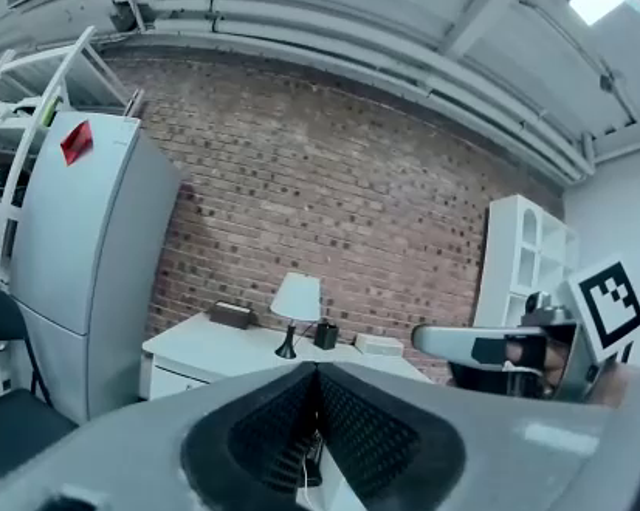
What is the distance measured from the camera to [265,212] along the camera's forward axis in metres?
1.34

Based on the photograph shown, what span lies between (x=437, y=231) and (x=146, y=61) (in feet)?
8.37

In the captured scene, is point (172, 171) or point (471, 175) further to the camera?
point (471, 175)

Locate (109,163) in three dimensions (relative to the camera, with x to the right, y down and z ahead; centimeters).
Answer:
(-77.0, -33.4, 64.5)

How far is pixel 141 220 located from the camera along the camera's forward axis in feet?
2.99

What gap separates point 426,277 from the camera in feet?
4.95

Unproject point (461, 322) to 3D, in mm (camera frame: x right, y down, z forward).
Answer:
(1031, 498, 1551)

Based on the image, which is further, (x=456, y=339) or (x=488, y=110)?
(x=488, y=110)

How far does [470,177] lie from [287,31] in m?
1.67

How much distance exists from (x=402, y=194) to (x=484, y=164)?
0.89m

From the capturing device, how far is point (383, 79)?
135.9 cm

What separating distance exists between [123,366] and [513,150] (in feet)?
10.73

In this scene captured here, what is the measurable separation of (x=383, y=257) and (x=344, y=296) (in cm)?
34.7

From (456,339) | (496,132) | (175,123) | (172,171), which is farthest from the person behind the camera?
(496,132)

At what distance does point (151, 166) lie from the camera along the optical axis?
0.86m

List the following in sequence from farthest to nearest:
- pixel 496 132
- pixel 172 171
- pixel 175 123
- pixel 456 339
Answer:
pixel 496 132
pixel 175 123
pixel 172 171
pixel 456 339

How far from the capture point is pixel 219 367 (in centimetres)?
72.7

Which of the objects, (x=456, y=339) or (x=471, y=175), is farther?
(x=471, y=175)

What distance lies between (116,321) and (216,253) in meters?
0.63

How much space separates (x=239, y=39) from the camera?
1155 mm

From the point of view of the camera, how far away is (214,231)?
129.1 centimetres

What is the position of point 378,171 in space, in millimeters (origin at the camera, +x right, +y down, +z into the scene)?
(390, -556, 1473)

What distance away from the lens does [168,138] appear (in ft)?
4.09
